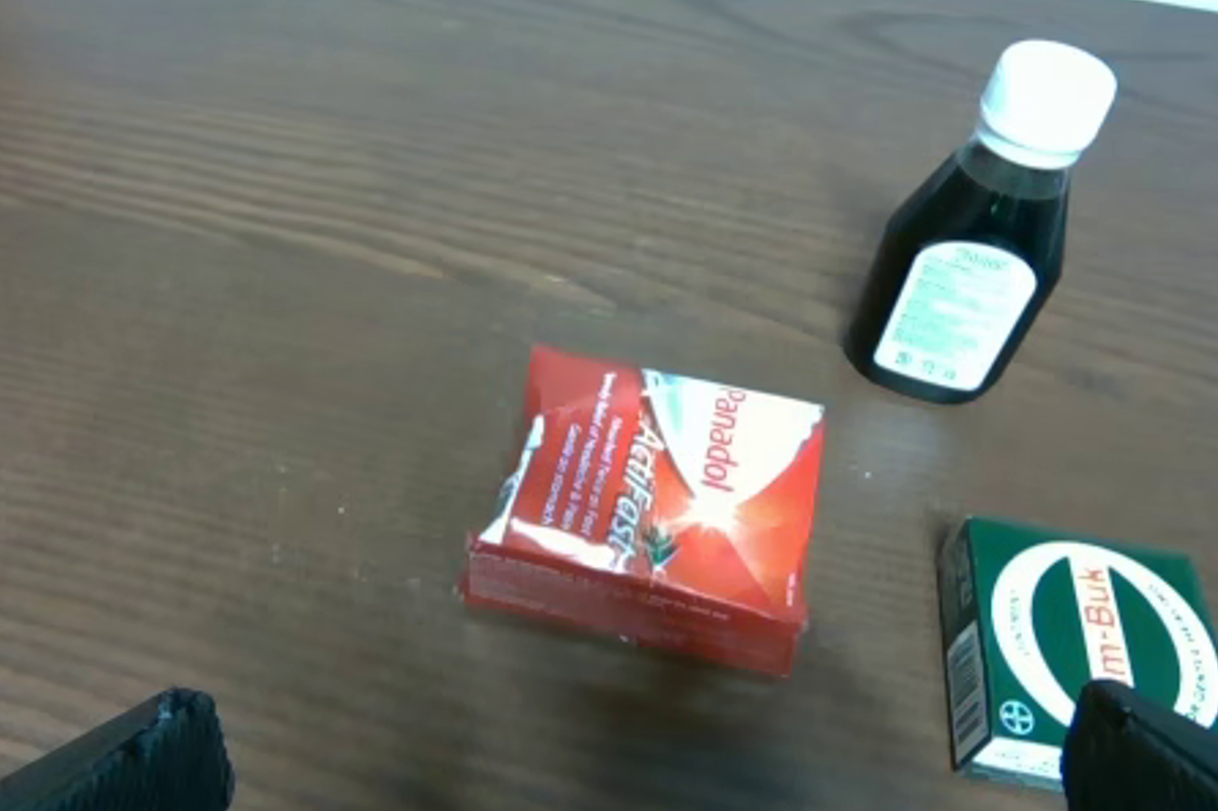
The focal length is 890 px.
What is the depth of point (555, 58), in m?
0.423
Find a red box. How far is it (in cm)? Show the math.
Location: (645, 542)
Opposite edges: (510, 476), (806, 542)
Apparent size = √((806 - 510)² + (542 - 476)²) = 303 px
Actual size ≈ 7.6 cm
Depth = focal length · actual size / apparent size = 890 · 7.6 / 303 = 22.3 cm
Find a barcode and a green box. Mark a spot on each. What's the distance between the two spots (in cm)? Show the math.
Barcode: pixel (965, 689), depth ≈ 22.0 cm
Green box: pixel (1069, 607), depth ≈ 22.1 cm
Offset across the image ≈ 3.3 cm
Depth offset = 22.1 - 22.0 = 0.1 cm
Total distance = √(offset across the image² + depth offset²) = √(3.3² + 0.1²) = 3.3 cm
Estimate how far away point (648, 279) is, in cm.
32.5
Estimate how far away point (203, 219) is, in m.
0.325
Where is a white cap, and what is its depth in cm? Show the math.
Location: (1050, 88)
Opposite edges: (1016, 160), (1073, 48)
Apparent size = √((1073 - 1016)² + (160 - 48)²) = 126 px
Actual size ≈ 3.3 cm
Depth = focal length · actual size / apparent size = 890 · 3.3 / 126 = 23.3 cm
